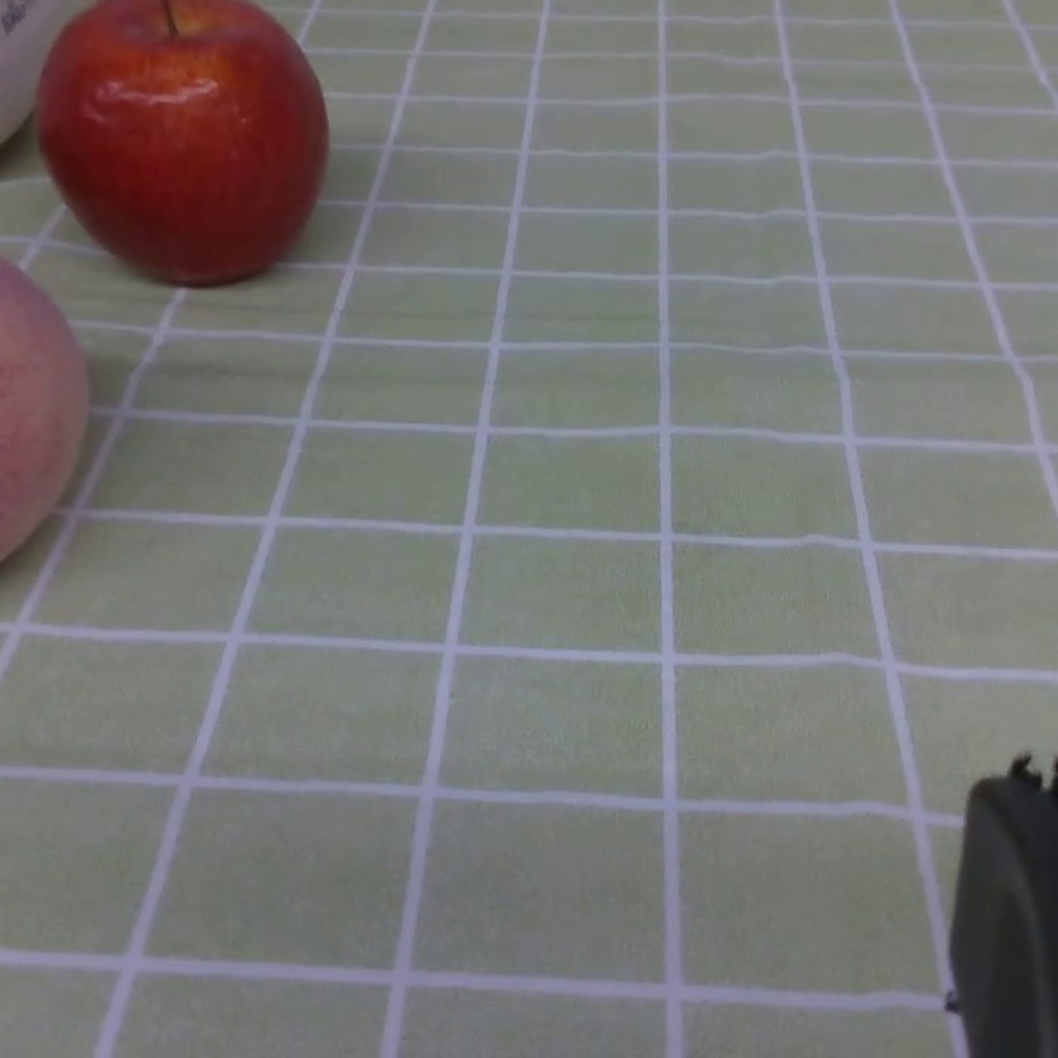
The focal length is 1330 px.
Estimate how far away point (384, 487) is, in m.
0.333
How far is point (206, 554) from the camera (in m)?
0.315
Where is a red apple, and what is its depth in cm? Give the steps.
Position in the image: (180, 119)
Edge pixels: (40, 143), (328, 143)
Apparent size = 328 − 40 = 288 px
True size ≈ 7.8 cm
Distance = focal length × true size ÷ apparent size = 1330 × 7.8 ÷ 288 = 36.0 cm
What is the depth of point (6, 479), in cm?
28.0
